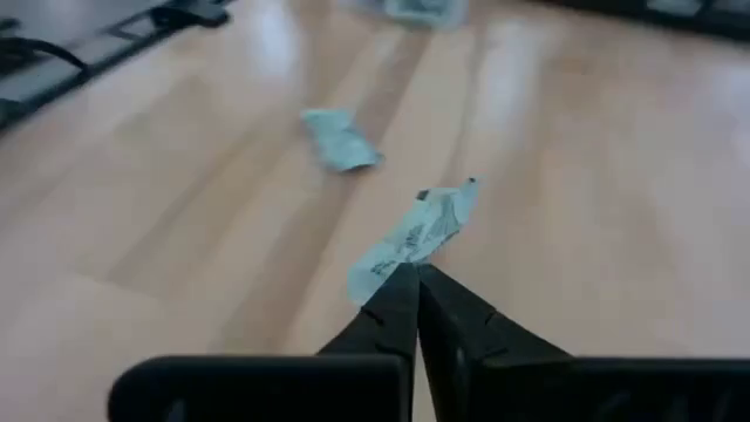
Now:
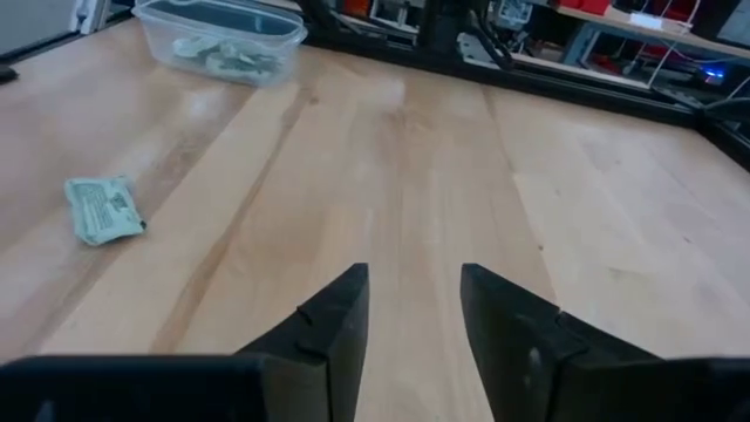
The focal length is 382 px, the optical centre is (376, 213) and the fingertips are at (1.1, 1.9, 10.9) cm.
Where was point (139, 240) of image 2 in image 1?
[375, 170]
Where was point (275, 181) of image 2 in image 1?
[478, 127]
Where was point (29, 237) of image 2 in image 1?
[286, 160]
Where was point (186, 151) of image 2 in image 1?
[388, 91]
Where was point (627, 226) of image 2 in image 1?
out of view
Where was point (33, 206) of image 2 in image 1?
[280, 133]
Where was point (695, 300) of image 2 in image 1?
out of view
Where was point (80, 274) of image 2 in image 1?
[332, 199]
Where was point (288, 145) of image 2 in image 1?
[481, 92]
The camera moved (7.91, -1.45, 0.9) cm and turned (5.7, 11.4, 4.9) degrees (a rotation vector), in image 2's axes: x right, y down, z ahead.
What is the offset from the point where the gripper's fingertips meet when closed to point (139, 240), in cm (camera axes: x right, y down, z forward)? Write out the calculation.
In image 1: (375, 170)
Lens distortion: small
Corrected for the turn = (375, 170) rotated by (-5.7, -11.4, -4.9) degrees = (296, 211)
Disparity in x = 296 − 139 = 157 px
Pixels from centre = 296 − 376 = -80 px
Depth = (focal length × move right − pixels from centre × move ahead) / disparity = (382 × 7.91 − (-80) × 0.9) / 157 = (3021.62 − (-72)) / 157 = 3093.62 / 157 = 19.7 cm
Right of the camera ≈ -12.4 cm
Down from the camera ≈ 1.4 cm
Offset = (right, down, depth) − fingertips = (-12.4, 1.4, 19.7) − (1.1, 1.9, 10.9) = (-13.5, -0.5, 8.8) cm
Between the fingers? no
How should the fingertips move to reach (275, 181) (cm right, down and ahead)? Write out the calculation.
In image 1: (478, 127)
Lens distortion: small
Corrected for the turn = (478, 127) rotated by (-5.7, -11.4, -4.9) degrees = (393, 163)
Disparity in x = 393 − 275 = 118 px
Pixels from centre = 393 − 376 = 17 px
Depth = (focal length × move right − pixels from centre × move ahead) / disparity = (382 × 7.91 − 17 × 0.9) / 118 = (3021.62 − 15.3) / 118 = 3006.32 / 118 = 25.5 cm
Right of the camera = (x − centre x) × depth / focal length = (275 − 376) × 25.5 / 382 = -6.7 cm
Down from the camera = (y − centre y) × depth / focal length = (181 − 213) × 25.5 / 382 = -2.1 cm
Offset = (right, down, depth) − fingertips = (-6.7, -2.1, 25.5) − (1.1, 1.9, 10.9) = (-7.8, -4.0, 14.6) cm
Between the fingers? no
